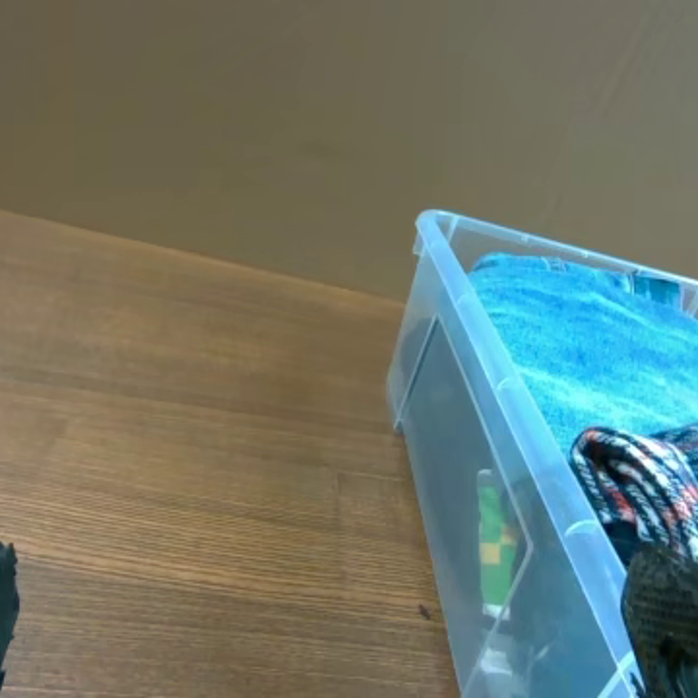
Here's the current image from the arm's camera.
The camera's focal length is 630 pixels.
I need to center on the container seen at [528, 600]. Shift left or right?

right

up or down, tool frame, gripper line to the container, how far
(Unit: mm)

118 millimeters down

